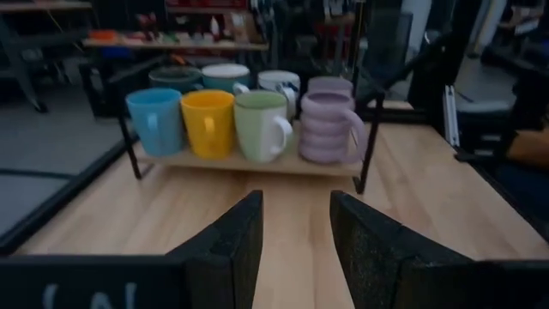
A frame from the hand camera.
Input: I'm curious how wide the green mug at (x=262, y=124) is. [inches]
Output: 3.3 inches
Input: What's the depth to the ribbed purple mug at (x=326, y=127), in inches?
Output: 17.1 inches
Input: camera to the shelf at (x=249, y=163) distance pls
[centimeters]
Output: 47.5 centimeters
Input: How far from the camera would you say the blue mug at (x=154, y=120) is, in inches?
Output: 17.0 inches
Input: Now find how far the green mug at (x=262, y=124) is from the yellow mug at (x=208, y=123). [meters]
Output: 0.086 meters
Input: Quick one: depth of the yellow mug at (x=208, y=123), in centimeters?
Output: 43.4 centimeters
